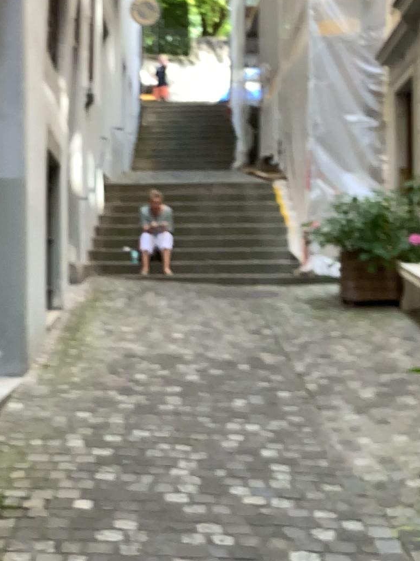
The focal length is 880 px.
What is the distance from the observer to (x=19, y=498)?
3.48m

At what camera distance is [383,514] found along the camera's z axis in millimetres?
3521

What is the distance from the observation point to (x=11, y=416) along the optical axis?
457cm

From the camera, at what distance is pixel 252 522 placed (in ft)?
11.1

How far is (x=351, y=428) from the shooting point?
464 cm

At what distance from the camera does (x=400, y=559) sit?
312 centimetres
